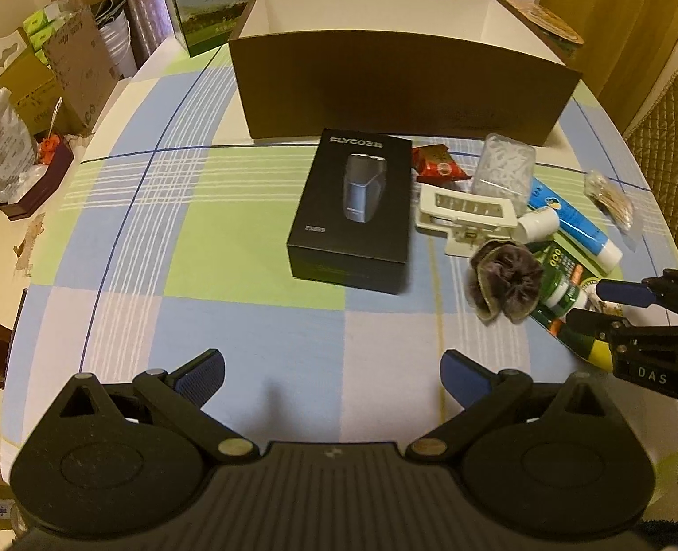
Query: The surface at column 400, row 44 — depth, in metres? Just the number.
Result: 0.217
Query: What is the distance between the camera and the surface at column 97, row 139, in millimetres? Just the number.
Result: 326
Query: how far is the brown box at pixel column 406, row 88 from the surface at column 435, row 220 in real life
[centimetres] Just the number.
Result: 12.5
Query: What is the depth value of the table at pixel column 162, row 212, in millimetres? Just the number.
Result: 276
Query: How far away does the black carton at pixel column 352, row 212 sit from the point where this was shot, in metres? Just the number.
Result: 0.221
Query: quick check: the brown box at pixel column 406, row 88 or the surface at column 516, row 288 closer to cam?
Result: surface at column 516, row 288
